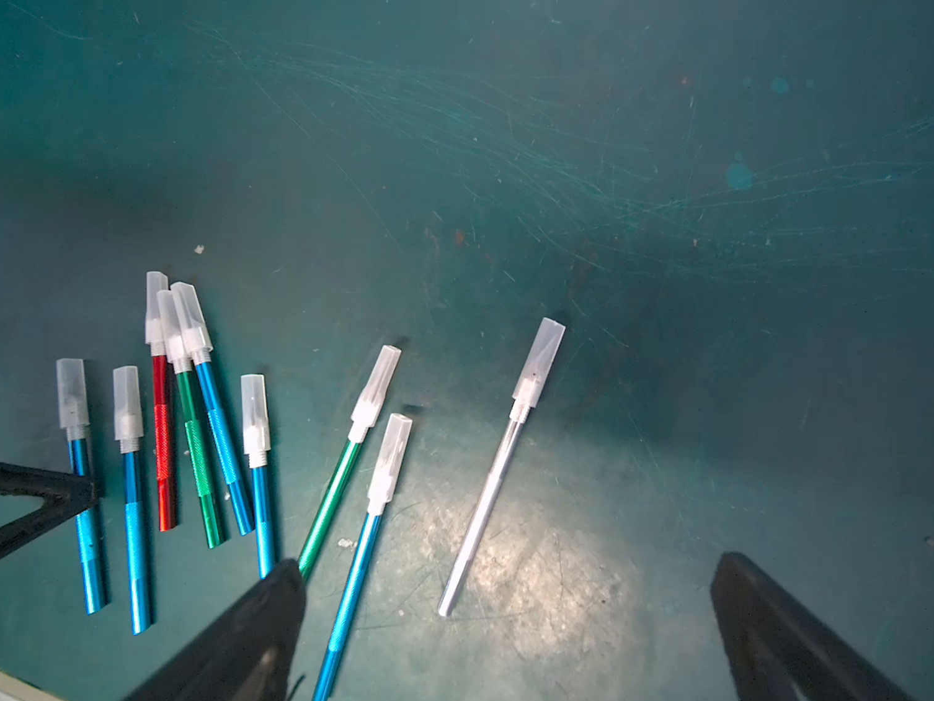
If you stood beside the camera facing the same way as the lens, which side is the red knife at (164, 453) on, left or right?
left
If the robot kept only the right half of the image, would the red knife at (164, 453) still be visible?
no
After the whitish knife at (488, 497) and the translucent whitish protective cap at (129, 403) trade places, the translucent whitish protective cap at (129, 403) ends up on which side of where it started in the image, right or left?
right
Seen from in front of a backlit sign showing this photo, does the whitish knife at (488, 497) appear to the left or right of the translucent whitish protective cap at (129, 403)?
right
